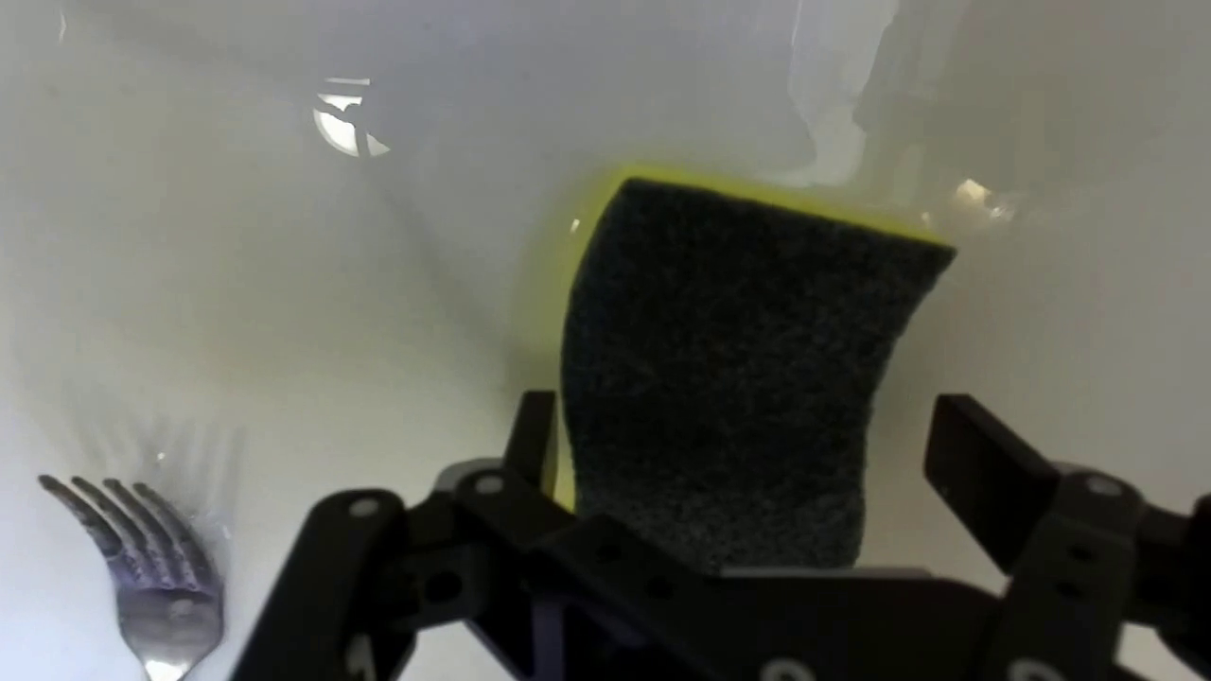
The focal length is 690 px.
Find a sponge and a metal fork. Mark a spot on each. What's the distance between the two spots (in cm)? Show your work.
Sponge: pixel (745, 299), depth ≈ 14.8 cm
Metal fork: pixel (162, 566), depth ≈ 17.6 cm
Difference across the image ≈ 15.7 cm
Depth difference = 17.6 − 14.8 = 2.8 cm
Straight-line distance = √(difference across the image² + depth difference²) = √(15.7² + 2.8²) = 15.9 cm
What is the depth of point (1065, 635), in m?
0.074
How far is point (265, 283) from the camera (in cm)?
15.8
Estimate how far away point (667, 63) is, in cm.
14.7
